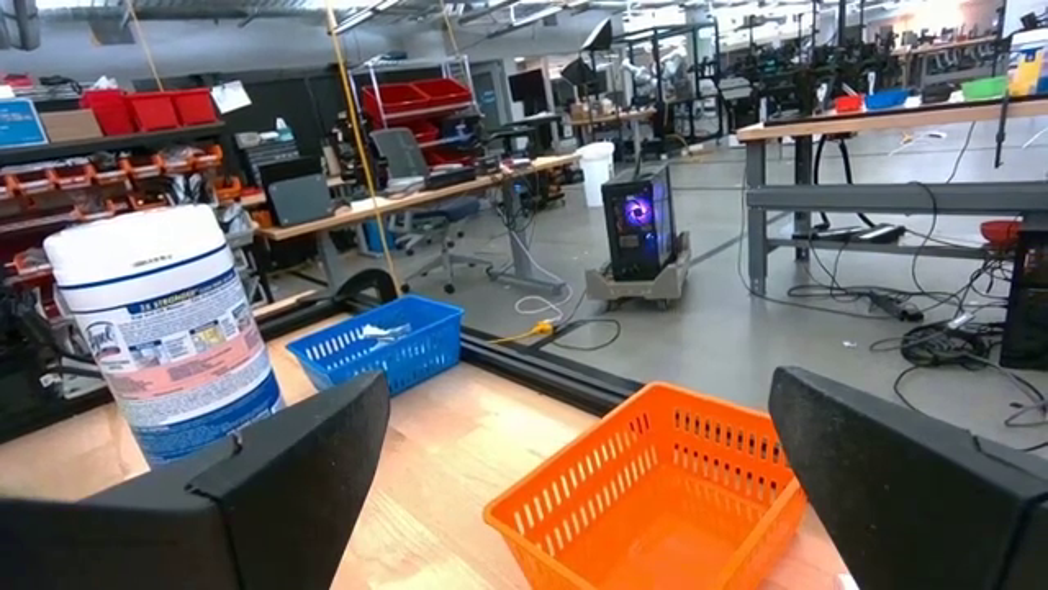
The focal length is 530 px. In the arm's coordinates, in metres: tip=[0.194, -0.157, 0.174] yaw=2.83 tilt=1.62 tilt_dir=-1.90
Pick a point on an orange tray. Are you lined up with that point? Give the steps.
Orange tray: pixel (660, 507)
Where the gripper would land if lowered straight down: below the image
Gap right in the image: about 0.041 m
Gap up in the image: about 0.169 m
Image right, in the arm's axes = (cos(yaw), sin(yaw)) = (cos(2.83), sin(2.83)) = (-0.952, 0.307)
Image up, in the arm's axes = (-sin(yaw), cos(yaw)) = (-0.307, -0.952)
Move = gap right * image right + gap up * image up = 0.041 * (-0.952, 0.307) + 0.169 * (-0.307, -0.952) = (-0.091, -0.148) m
New position = tip + move = (0.194, -0.157) + (-0.091, -0.148) = (0.103, -0.305) m
Length of the move = sqrt((-0.091)^2 + (-0.148)^2) = 0.174 m
Lined up (within 0.02 m)? 0.174 >= 0.02, so no
